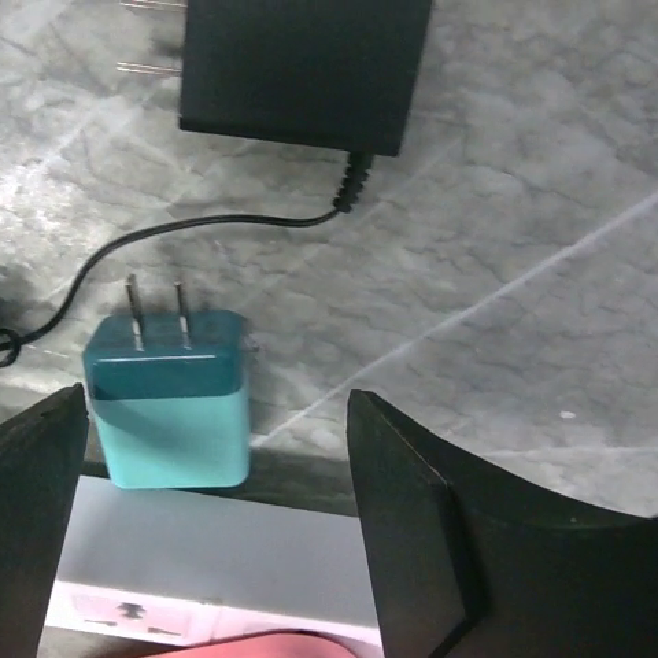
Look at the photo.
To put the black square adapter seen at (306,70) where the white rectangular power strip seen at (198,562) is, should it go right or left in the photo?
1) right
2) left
2
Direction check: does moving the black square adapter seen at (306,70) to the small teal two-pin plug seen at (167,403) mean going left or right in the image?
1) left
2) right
1
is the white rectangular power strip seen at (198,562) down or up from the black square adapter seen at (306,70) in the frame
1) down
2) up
1
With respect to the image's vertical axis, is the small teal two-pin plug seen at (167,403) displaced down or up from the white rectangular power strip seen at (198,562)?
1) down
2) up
2
